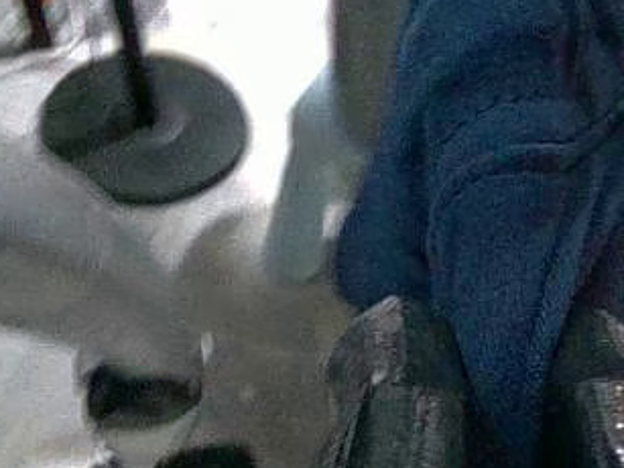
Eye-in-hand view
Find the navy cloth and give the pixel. 553,135
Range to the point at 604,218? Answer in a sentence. It's about 9.4 cm away.
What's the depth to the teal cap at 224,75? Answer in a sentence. I don't see any teal cap in this image.
